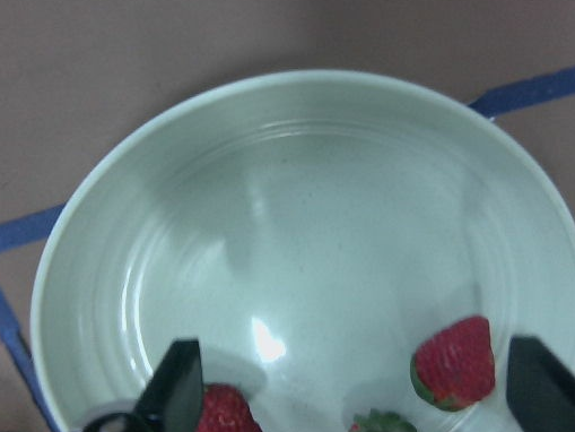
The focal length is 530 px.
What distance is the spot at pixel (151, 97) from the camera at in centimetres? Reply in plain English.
18.2 centimetres or so.
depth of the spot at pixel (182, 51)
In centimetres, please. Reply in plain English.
17.7 centimetres from the camera.
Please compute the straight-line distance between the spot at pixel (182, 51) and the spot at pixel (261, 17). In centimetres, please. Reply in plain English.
Looks like 2.8 centimetres.
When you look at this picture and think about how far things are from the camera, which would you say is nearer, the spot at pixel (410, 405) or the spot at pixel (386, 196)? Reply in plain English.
The spot at pixel (386, 196) sits closer.
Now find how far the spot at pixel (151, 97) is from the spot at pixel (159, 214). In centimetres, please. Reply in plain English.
roughly 4.0 centimetres
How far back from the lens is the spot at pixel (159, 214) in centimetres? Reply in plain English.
It's 18.6 centimetres away.
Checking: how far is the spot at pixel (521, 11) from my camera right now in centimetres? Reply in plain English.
I'd say 17.5 centimetres.
